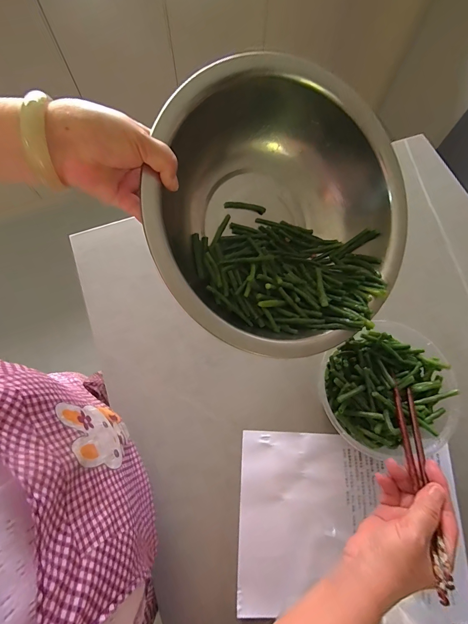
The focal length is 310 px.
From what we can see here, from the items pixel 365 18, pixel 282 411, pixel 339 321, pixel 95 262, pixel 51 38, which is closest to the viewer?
pixel 339 321

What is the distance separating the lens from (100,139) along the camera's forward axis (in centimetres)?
23.7

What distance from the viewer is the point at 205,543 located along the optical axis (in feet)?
1.293

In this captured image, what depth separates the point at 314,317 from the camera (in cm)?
37.0

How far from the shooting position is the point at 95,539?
22.6 cm

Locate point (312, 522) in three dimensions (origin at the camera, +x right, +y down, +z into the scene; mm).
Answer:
(102, 271, 395)

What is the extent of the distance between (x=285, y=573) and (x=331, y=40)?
2.004 meters

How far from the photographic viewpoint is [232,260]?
1.205 ft

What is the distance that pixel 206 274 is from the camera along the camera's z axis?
0.373 meters

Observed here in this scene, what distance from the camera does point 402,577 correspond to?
266 millimetres

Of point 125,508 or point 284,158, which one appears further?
point 284,158

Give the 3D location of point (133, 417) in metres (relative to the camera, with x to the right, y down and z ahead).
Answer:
(-0.142, 0.149, 0.436)

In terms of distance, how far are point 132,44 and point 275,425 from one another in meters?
1.462

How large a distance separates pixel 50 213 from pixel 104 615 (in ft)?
6.124

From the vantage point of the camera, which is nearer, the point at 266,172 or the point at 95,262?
the point at 266,172

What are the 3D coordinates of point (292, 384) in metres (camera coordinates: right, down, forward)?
(0.085, 0.106, 0.451)

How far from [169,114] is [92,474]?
1.068 ft

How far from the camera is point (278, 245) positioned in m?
0.418

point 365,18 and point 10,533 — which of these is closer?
point 10,533

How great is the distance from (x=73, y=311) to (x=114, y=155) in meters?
2.143

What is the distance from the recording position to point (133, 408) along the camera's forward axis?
0.440 meters

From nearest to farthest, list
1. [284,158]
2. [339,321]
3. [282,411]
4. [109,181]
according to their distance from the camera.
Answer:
[109,181]
[339,321]
[284,158]
[282,411]

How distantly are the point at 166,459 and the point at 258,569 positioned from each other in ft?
0.576
